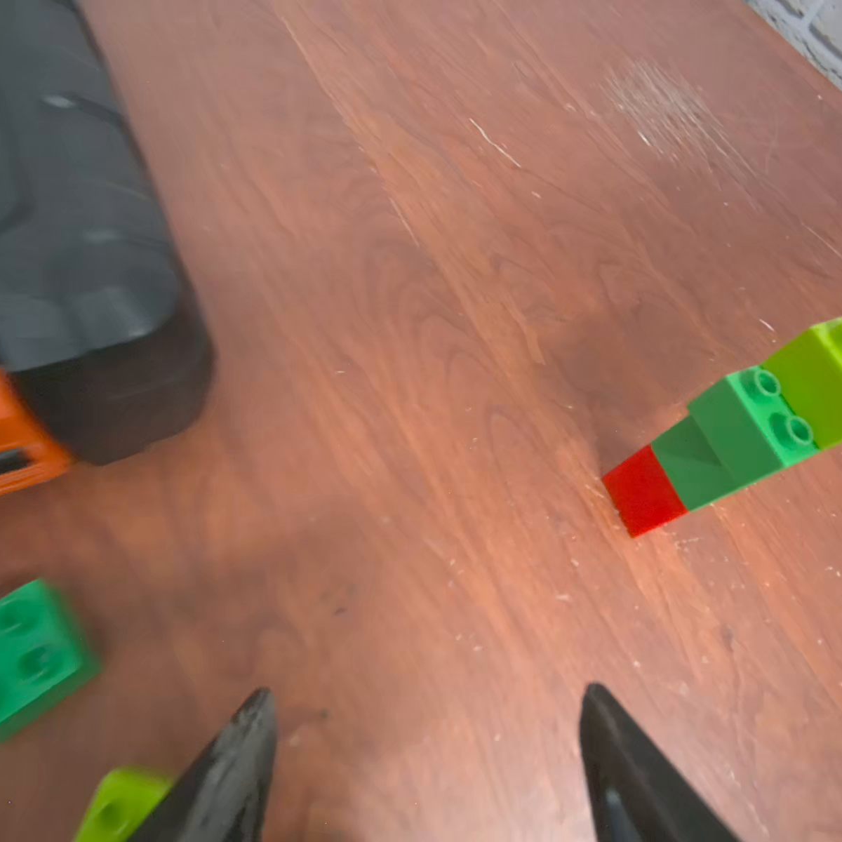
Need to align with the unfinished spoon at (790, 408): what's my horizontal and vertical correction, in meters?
0.116 m right, then 0.026 m up
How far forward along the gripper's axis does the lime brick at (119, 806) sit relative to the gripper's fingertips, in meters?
about 0.013 m
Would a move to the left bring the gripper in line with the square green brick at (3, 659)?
yep
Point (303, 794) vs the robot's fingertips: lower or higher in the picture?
lower
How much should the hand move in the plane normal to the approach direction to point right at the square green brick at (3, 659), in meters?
0.130 m left, then 0.033 m down
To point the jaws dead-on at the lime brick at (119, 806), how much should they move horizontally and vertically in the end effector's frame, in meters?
0.090 m left, then 0.062 m down
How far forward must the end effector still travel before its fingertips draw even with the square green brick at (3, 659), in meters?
about 0.036 m
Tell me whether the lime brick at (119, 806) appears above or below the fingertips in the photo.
below
